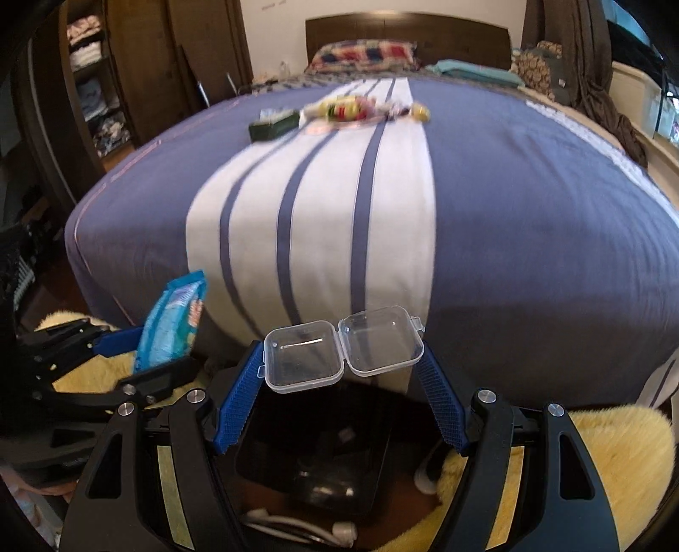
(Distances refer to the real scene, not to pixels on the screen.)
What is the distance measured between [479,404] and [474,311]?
9.9cm

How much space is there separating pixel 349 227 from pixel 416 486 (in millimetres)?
522

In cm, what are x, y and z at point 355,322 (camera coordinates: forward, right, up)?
(12.9, 0.8, -2.1)

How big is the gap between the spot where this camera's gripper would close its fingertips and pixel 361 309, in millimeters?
50

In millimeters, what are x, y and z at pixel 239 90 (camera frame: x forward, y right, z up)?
(1464, -742, 1411)

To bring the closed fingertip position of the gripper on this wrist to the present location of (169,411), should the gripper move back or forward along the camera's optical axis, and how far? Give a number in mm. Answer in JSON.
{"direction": "back", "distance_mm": 66}

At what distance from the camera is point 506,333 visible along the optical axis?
5.97 inches

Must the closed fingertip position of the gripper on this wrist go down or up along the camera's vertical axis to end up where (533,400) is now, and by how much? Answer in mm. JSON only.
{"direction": "down", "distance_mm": 78}

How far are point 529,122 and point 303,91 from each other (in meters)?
0.64

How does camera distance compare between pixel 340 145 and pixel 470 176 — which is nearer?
pixel 470 176

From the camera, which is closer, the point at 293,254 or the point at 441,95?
the point at 293,254

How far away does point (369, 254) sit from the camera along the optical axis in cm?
16.3

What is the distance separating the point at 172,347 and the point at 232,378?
6.9cm

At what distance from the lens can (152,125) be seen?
1016 millimetres

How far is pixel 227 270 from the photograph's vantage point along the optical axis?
195mm

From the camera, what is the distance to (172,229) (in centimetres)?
20.6

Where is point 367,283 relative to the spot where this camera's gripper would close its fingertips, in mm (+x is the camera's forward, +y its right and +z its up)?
(37, 17, 34)

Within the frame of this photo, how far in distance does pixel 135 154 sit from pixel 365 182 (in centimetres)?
67.8

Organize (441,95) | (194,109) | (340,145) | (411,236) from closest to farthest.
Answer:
(411,236)
(340,145)
(441,95)
(194,109)

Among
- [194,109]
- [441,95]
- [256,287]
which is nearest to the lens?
[256,287]

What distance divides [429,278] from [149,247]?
26.6 cm

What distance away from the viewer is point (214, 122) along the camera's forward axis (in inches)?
19.66

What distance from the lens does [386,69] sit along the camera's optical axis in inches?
43.96

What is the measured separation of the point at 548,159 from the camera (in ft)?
0.59

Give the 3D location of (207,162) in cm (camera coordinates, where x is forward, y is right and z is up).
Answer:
(27.0, -16.2, 14.5)

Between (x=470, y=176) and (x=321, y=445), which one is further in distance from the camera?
(x=321, y=445)

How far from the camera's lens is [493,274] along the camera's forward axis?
0.14m
